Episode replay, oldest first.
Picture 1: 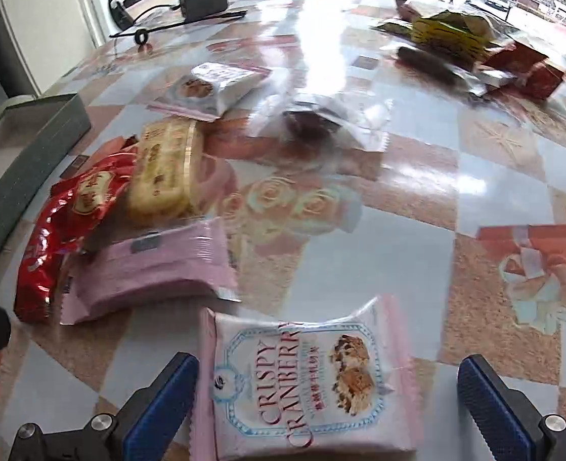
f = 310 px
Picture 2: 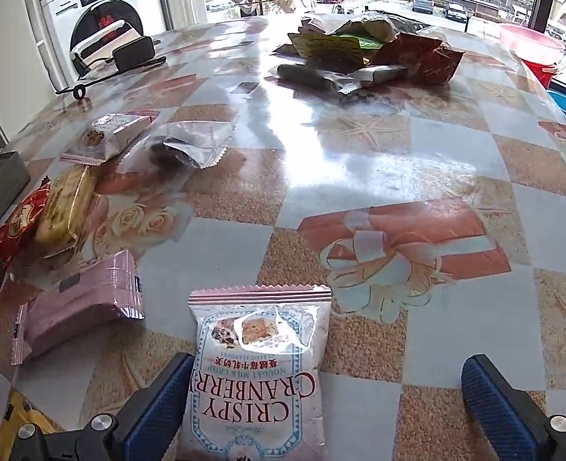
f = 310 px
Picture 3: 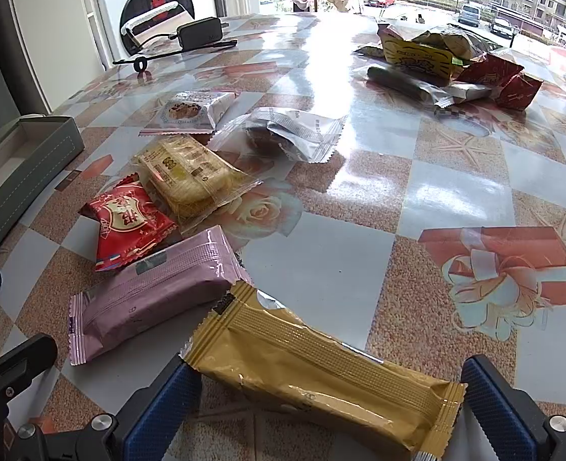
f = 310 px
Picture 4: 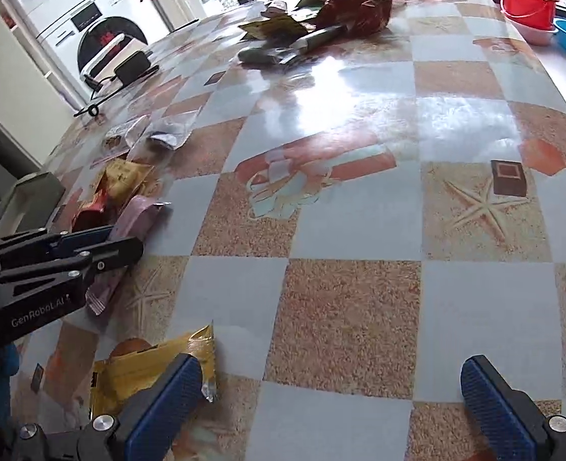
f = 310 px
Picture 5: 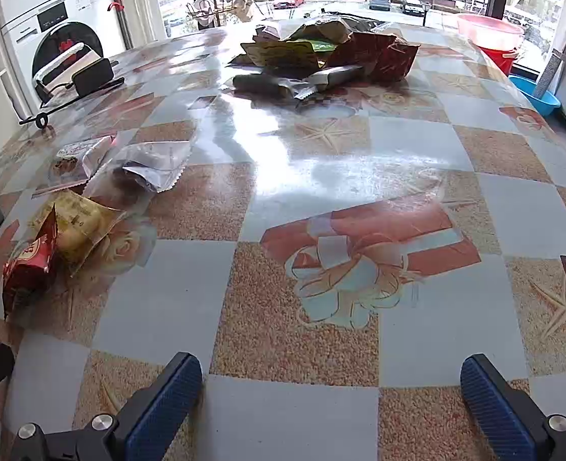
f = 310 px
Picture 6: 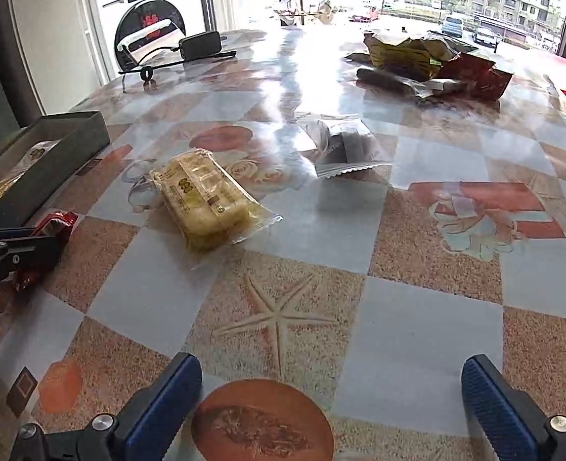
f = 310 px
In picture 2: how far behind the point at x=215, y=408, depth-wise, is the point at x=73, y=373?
1.1 inches
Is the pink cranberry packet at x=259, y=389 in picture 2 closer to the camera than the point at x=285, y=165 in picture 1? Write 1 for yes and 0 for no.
1
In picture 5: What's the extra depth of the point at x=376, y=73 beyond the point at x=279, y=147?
2.4 inches
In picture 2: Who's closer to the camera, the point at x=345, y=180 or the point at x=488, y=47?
the point at x=345, y=180
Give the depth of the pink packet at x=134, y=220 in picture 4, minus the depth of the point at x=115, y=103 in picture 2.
-4.1 inches
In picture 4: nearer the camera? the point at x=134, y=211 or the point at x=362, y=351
the point at x=362, y=351
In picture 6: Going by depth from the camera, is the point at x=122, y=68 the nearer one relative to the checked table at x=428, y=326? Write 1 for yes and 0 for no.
0
